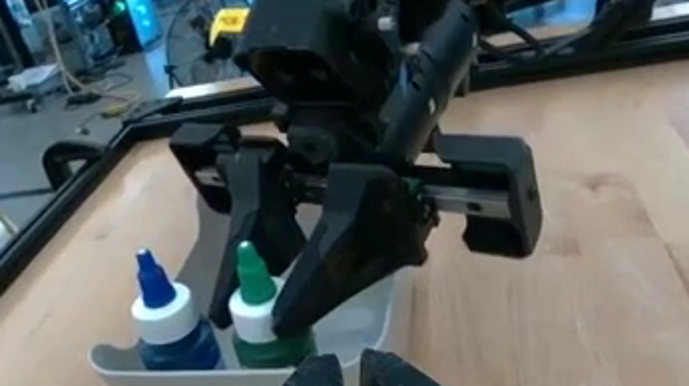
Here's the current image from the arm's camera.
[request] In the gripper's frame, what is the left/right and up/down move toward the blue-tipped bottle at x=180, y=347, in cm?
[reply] 5.6 centimetres left and 7.8 centimetres down
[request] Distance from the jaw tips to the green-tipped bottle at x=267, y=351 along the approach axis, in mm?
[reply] Approximately 140 millimetres
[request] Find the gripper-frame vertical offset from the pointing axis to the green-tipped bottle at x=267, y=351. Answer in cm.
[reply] 7.2 centimetres down
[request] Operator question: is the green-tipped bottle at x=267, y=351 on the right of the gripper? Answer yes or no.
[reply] No
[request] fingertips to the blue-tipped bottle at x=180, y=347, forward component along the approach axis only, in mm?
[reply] Approximately 155 millimetres
